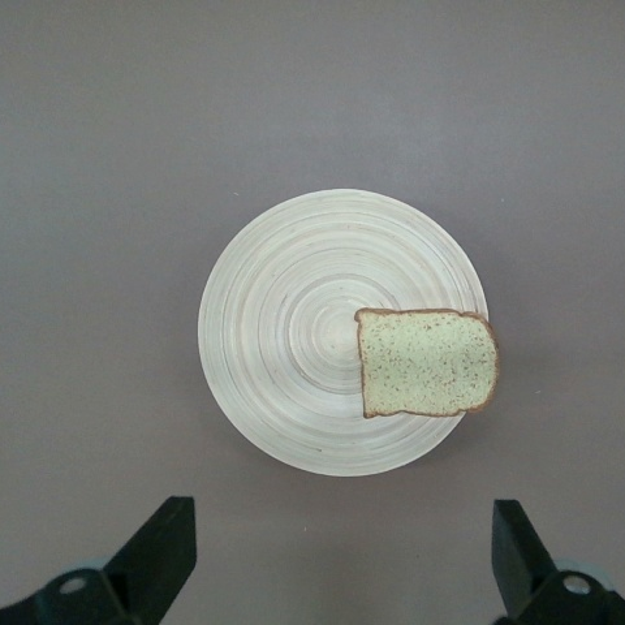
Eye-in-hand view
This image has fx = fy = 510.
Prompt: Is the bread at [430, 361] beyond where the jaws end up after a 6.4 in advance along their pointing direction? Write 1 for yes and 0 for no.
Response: 1

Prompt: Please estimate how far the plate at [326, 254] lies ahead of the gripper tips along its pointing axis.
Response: The remaining forward travel before the fingers are even with the plate at [326, 254] is 37 cm.

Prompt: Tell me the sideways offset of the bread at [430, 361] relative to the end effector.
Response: The lateral move that lines the hand up with the bread at [430, 361] is 6 cm right.

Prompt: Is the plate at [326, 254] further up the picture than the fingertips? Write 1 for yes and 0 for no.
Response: 1.

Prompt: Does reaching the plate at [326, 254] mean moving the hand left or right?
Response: Aligning the TCP with the plate at [326, 254] requires a shift to the left.

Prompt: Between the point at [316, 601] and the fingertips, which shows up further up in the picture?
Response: The fingertips are further up in the picture.

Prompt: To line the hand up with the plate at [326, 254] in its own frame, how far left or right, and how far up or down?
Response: To line the gripper up with the plate at [326, 254] in its own frame, it should move 4 cm left and 10 cm up.

